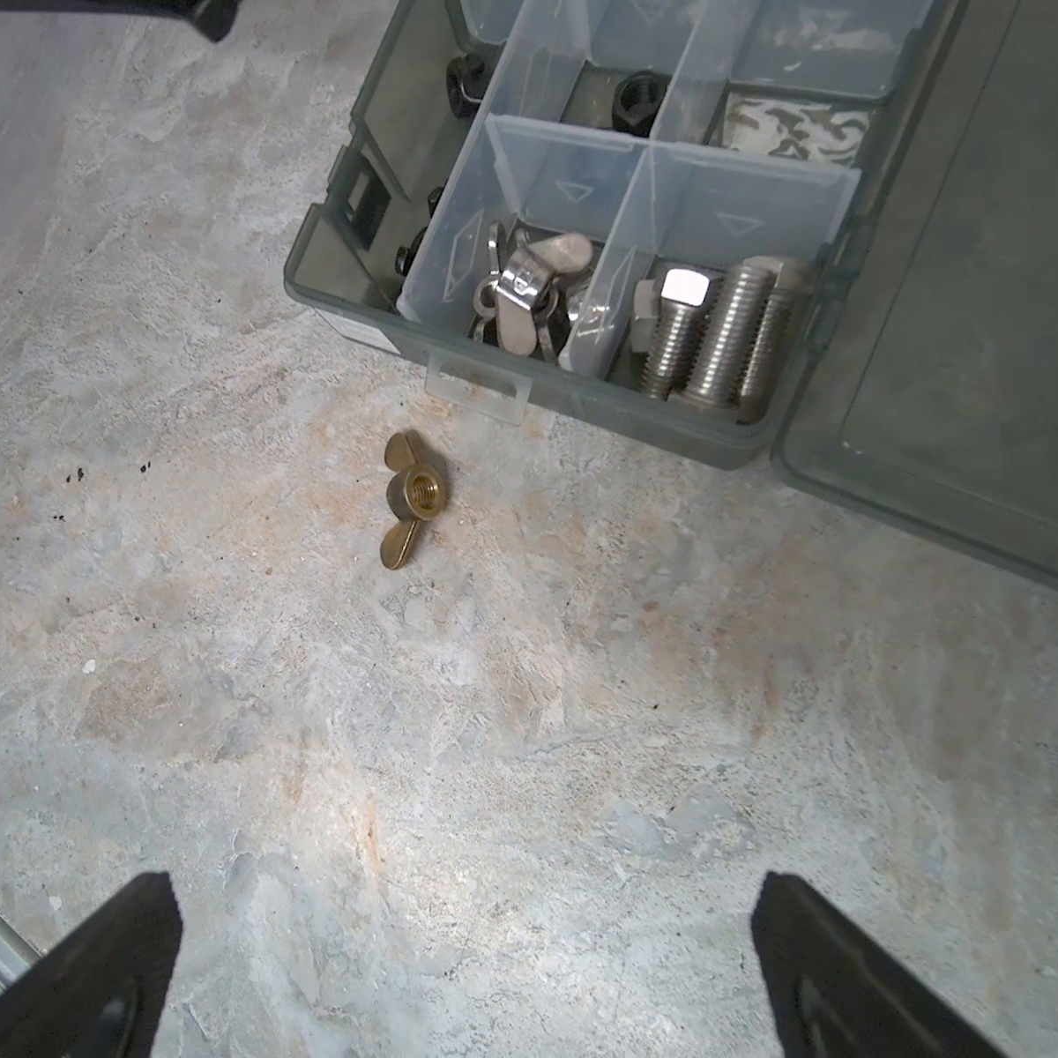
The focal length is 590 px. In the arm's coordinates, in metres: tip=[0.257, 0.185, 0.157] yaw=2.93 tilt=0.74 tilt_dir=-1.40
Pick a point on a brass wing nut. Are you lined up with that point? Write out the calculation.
Brass wing nut: pixel (417, 494)
Where the gripper would land if lowered straight down: (581, 779)
Gap right in the picture ≈ -0.063 m
Gap up in the picture ≈ 0.110 m
Picture right, in the arm's axes = (cos(yaw), sin(yaw)) = (cos(2.93), sin(2.93)) = (-0.978, 0.210)
Picture up, in the arm's axes = (-sin(yaw), cos(yaw)) = (-0.210, -0.978)
Move = gap right × picture right + gap up × picture up = -0.063 × (-0.978, 0.210) + 0.110 × (-0.210, -0.978) = (0.039, -0.121) m
Target = tip + move = (0.257, 0.185) + (0.039, -0.121) = (0.296, 0.064) m
Distance to move = √(0.039² + (-0.121)²) = 0.127 m
Lined up (within 0.02 m)? 0.127 ≥ 0.02, so no
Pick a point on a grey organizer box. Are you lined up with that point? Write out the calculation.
Grey organizer box: pixel (670, 196)
Where the gripper would land if lowered straight down: (581, 779)
Gap right in the picture ≈ 0.047 m
Gap up in the picture ≈ 0.193 m
Picture right, in the arm's axes = (cos(yaw), sin(yaw)) = (cos(2.93), sin(2.93)) = (-0.978, 0.210)
Picture up, in the arm's axes = (-sin(yaw), cos(yaw)) = (-0.210, -0.978)
Move = gap right × picture right + gap up × picture up = 0.047 × (-0.978, 0.210) + 0.193 × (-0.210, -0.978) = (-0.086, -0.179) m
Target = tip + move = (0.257, 0.185) + (-0.086, -0.179) = (0.171, 0.006) m
Distance to move = √((-0.086)² + (-0.179)²) = 0.199 m
Lined up (within 0.02 m)? 0.199 ≥ 0.02, so no
